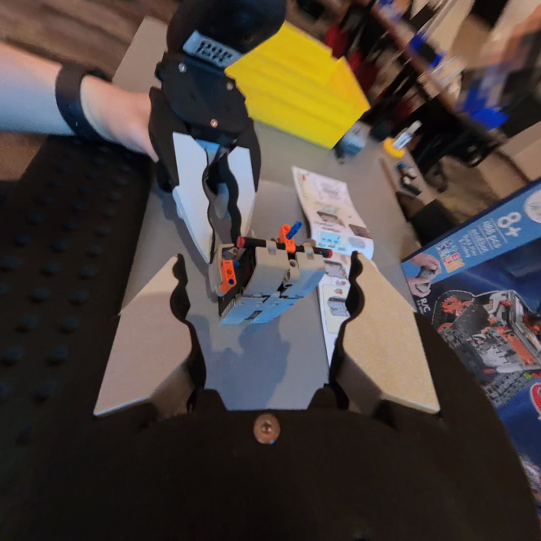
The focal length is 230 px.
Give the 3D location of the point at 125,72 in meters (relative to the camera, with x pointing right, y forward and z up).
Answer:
(-0.225, 0.354, 0.309)

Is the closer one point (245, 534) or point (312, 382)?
point (245, 534)

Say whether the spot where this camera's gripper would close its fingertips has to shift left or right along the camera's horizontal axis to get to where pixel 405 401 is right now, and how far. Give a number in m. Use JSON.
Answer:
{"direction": "right", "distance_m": 0.037}

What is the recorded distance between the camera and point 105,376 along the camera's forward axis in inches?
2.55

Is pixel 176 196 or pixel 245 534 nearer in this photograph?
pixel 245 534

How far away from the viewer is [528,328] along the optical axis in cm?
25.2

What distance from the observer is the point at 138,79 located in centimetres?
35.7

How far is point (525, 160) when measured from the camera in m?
4.70

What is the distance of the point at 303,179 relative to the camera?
1.358 ft

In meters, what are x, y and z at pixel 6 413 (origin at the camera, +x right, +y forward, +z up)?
(-0.159, 0.136, -0.086)

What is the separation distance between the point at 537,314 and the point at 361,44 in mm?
3980

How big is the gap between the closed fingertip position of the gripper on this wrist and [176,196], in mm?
88

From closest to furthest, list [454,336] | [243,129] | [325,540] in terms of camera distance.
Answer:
[325,540], [243,129], [454,336]

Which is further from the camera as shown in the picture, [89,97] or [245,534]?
[89,97]

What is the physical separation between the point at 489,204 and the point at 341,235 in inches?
176.41

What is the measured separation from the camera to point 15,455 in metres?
0.13

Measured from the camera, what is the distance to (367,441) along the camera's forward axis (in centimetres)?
4.8

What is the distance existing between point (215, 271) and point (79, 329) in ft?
0.35

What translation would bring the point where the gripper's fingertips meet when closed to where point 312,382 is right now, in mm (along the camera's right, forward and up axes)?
(47, 93, -135)

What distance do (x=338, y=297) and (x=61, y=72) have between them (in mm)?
376

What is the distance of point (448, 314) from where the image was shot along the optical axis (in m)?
0.33

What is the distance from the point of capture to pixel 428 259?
37.0 centimetres

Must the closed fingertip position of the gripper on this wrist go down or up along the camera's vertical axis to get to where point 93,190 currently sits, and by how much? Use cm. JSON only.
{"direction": "up", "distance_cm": 6.5}

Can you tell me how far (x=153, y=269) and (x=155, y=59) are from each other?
0.42 meters

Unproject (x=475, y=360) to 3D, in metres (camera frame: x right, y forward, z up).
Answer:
(0.264, 0.292, -0.116)

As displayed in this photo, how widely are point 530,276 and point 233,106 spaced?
1.195 feet

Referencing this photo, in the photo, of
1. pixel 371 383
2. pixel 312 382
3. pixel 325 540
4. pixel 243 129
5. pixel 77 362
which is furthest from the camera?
pixel 312 382
